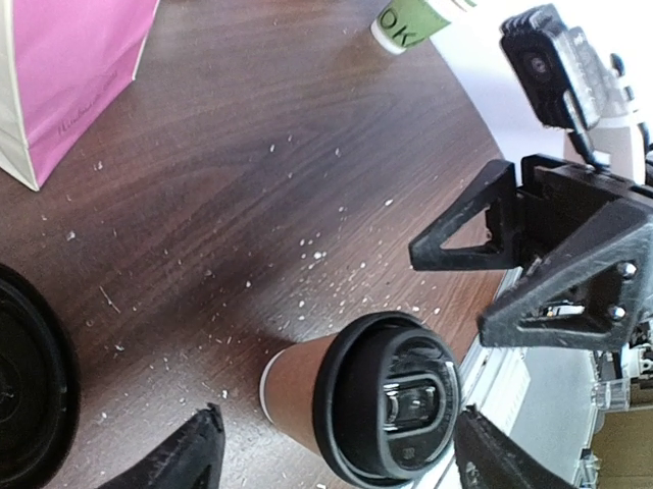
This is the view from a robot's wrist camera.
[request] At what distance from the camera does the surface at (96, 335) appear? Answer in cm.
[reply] about 15.4 cm
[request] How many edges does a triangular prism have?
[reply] A triangular prism has nine edges.
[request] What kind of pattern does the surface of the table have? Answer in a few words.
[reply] Dark wood grain
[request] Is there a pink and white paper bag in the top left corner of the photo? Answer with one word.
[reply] Yes
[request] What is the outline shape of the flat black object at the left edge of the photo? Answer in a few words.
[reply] Round, like a disc
